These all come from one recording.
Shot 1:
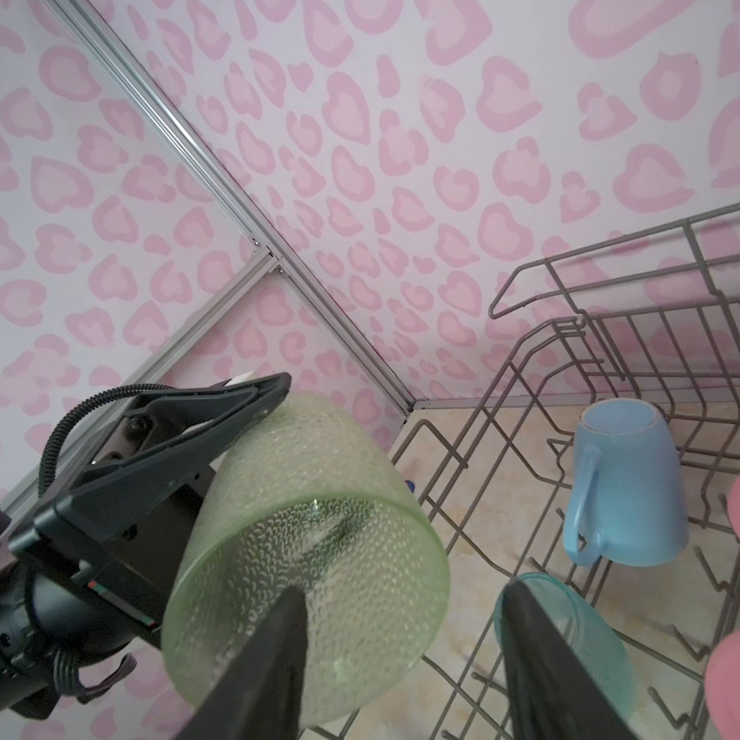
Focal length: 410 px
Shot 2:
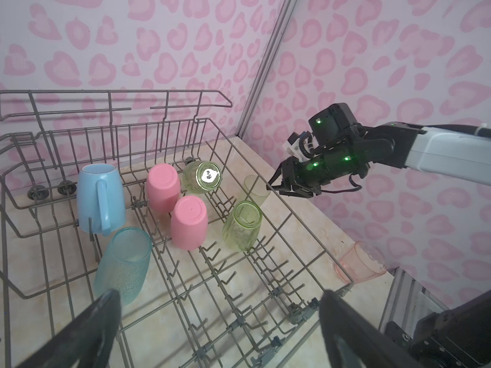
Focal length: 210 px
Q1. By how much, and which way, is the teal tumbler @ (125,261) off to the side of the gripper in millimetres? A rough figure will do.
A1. left by 124

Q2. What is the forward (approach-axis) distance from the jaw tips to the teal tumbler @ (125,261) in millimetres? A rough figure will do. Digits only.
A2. 149

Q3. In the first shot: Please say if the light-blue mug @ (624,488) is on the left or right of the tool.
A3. right

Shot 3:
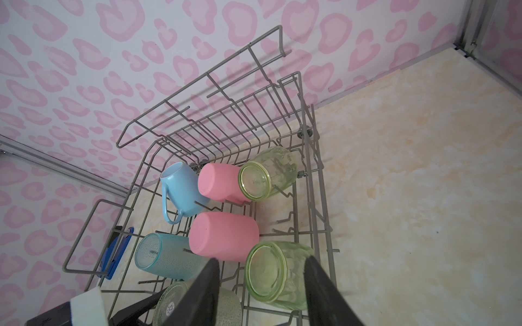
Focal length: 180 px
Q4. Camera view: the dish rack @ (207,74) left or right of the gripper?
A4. left

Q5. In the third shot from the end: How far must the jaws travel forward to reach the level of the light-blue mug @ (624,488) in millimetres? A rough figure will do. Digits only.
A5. 176

